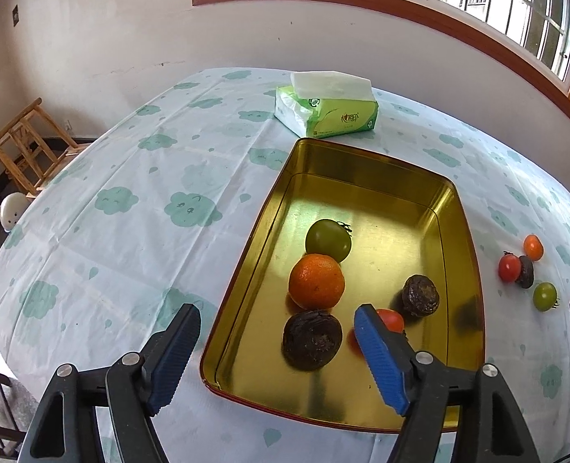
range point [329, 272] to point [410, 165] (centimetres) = 15.4
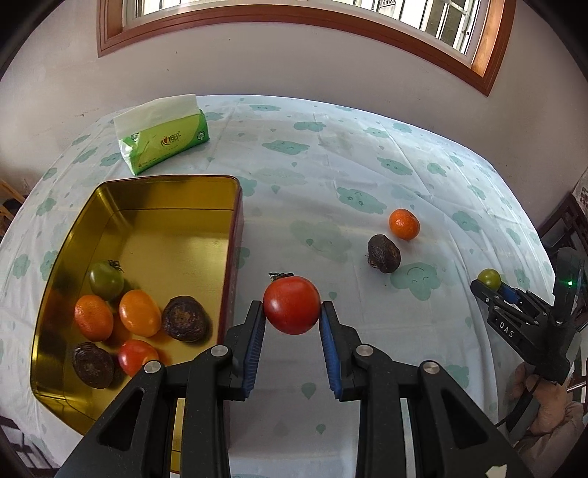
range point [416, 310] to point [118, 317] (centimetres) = 28.6
